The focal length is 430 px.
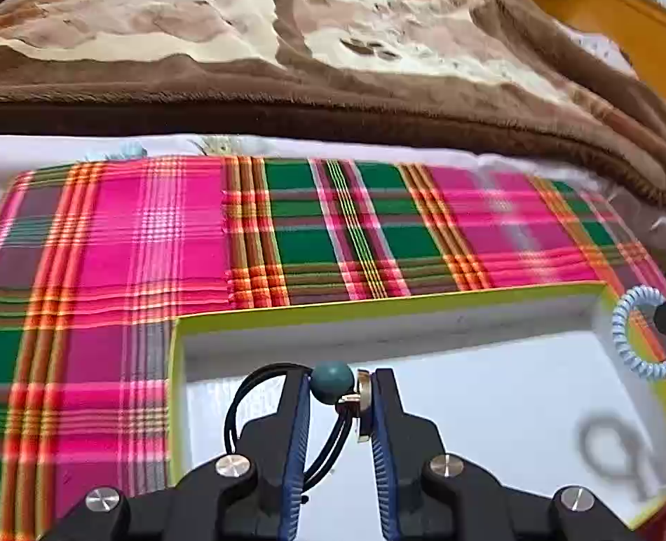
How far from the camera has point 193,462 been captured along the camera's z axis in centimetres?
17.1

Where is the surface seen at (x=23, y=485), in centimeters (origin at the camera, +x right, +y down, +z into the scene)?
(-14.2, 9.8, 14.1)

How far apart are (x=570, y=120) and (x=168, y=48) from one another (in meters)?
0.64

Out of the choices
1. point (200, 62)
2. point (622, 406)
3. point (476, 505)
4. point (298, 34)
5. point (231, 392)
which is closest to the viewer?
point (476, 505)

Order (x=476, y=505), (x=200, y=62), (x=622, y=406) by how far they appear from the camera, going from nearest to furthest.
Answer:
(x=476, y=505), (x=622, y=406), (x=200, y=62)

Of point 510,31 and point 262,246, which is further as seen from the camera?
point 510,31

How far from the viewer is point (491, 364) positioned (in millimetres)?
237

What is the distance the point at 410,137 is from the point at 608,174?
0.35 metres

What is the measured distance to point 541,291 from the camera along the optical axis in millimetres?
249

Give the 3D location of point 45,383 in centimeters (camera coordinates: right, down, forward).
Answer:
(-14.6, 5.7, 17.9)

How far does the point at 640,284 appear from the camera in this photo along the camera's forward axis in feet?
1.05

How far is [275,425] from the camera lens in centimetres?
8.9

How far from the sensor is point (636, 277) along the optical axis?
0.33 m

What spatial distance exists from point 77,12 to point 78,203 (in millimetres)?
711

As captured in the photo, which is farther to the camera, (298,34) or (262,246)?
(298,34)

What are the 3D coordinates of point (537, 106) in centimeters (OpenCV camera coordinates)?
(36.6, -29.4, 67.3)

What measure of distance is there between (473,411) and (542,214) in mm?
222

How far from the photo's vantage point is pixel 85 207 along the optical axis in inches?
10.49

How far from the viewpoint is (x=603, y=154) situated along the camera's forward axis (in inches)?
21.65

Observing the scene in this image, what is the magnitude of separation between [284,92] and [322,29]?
19.86 inches

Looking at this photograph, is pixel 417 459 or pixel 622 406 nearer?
pixel 417 459

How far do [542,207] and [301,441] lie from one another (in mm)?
358

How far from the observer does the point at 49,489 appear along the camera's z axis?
0.475ft
